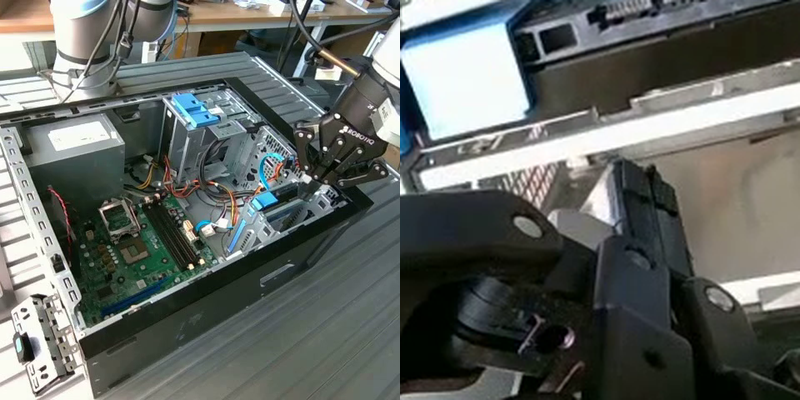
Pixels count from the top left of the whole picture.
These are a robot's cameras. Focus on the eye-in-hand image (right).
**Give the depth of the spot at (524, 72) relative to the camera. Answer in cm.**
About 17.2 centimeters from the camera.

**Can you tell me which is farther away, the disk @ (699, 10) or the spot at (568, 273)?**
The disk @ (699, 10), I'd say.

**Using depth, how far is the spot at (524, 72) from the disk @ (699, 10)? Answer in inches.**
About 1.6 inches, straight-line.

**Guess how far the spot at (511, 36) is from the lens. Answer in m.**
I'd estimate 0.168 meters.

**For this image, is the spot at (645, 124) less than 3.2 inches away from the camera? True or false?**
false

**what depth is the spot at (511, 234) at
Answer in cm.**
It's about 11.3 centimeters away.

